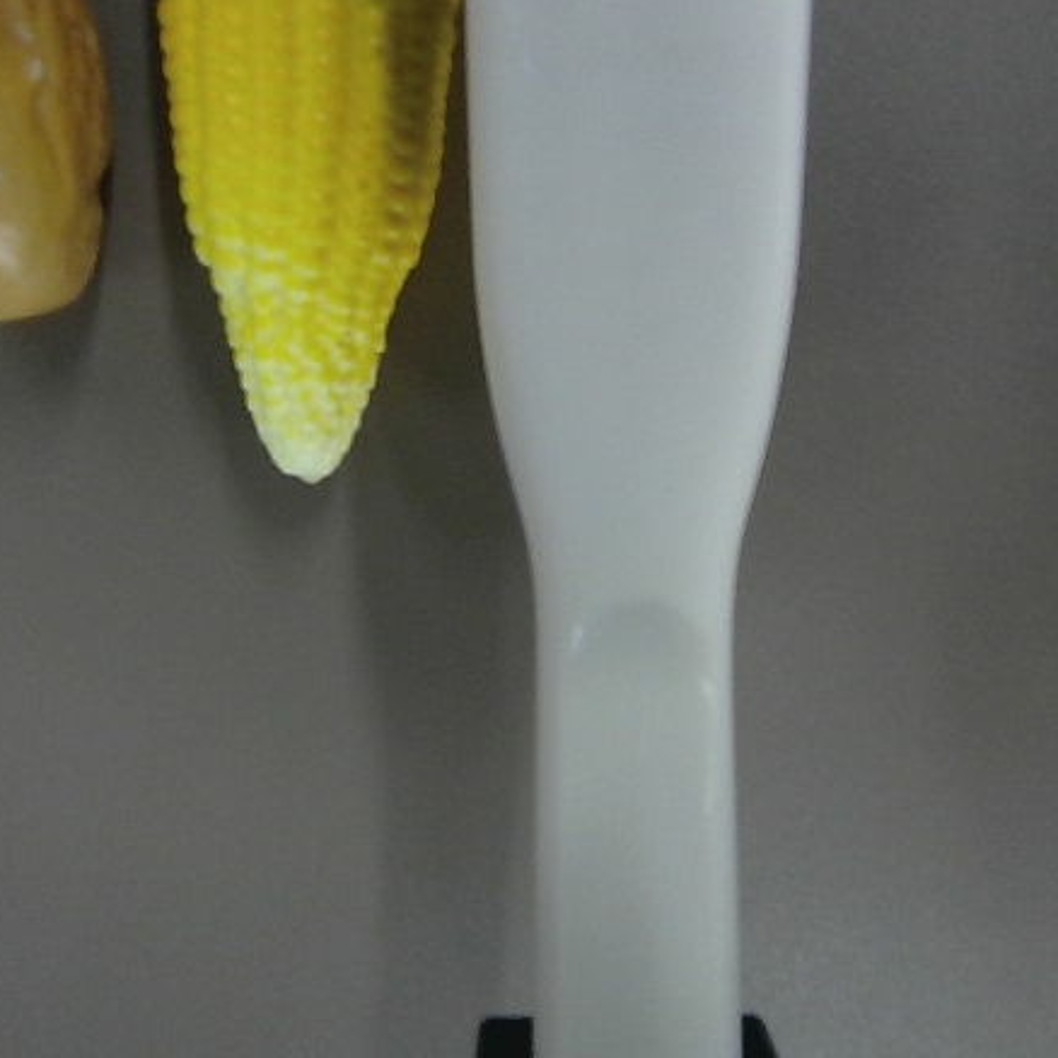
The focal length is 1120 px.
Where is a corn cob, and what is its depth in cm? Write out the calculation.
Position in the image: (307, 8)
Edges: (182, 190), (433, 190)
Size in pixels = 433 - 182 = 251 px
Real size ~ 3.8 cm
Distance from the camera = focal length * real size / size in pixels = 1120 * 3.8 / 251 = 17.0 cm
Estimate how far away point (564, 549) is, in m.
0.123
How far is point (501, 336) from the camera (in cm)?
12.4
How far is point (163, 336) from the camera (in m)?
0.203
